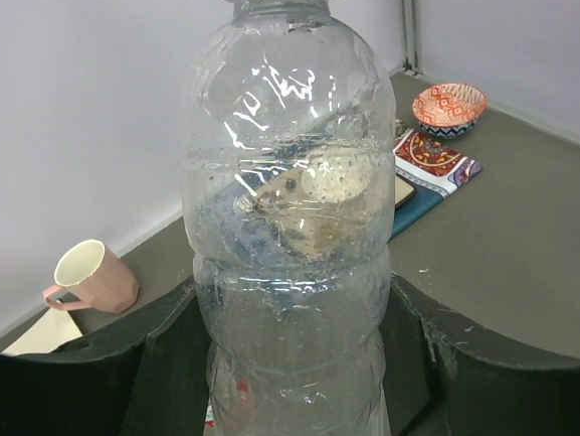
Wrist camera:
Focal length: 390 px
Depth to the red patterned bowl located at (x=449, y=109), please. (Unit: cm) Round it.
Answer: ~69 centimetres
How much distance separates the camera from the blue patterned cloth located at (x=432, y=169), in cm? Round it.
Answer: ~64 centimetres
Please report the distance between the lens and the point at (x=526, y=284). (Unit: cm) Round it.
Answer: ~49 centimetres
